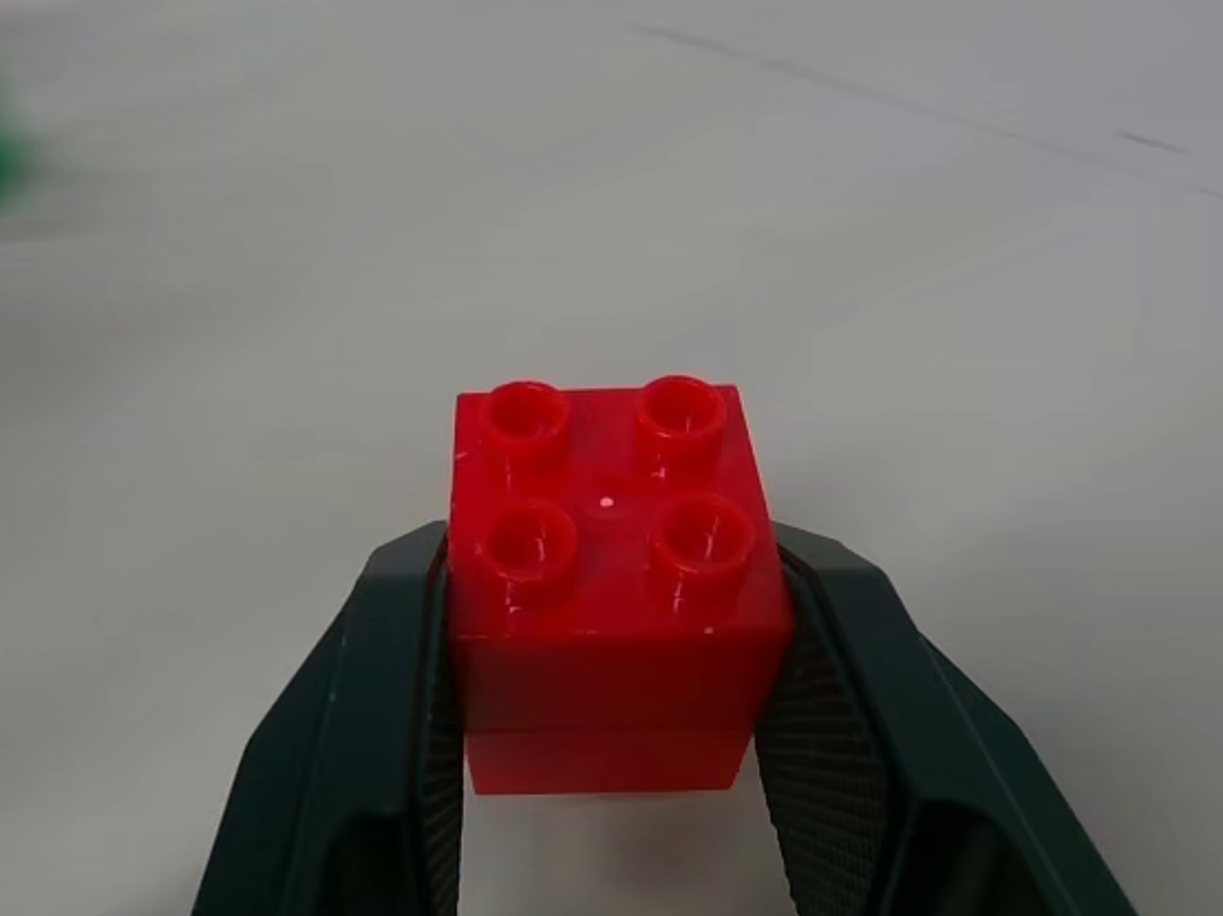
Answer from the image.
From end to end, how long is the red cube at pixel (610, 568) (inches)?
1.6 inches
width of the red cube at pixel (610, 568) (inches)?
1.1 inches
